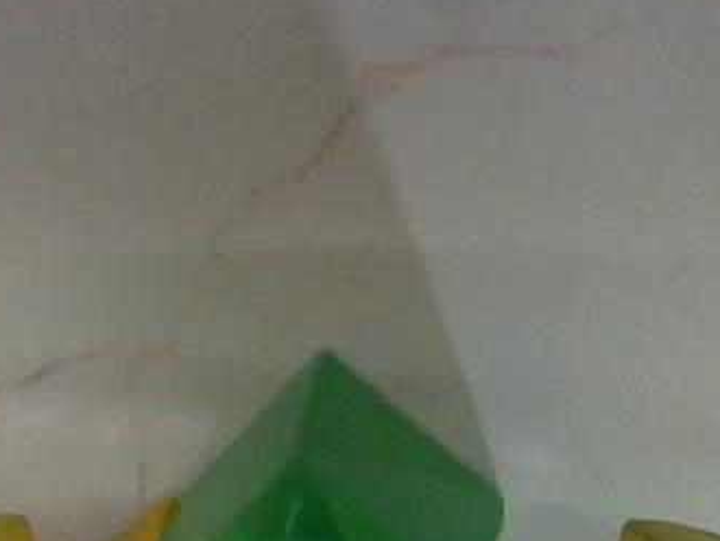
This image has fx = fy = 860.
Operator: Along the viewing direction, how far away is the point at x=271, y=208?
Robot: The depth is 103 millimetres.
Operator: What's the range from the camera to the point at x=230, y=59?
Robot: The point at x=230, y=59 sits about 98 millimetres away.
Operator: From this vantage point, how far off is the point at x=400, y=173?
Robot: That's 101 millimetres.
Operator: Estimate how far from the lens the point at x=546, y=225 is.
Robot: That's 102 millimetres.
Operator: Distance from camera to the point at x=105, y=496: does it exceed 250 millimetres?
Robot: no
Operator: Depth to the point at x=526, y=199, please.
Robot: Roughly 101 millimetres.
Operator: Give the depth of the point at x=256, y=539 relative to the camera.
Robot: Close to 84 millimetres.
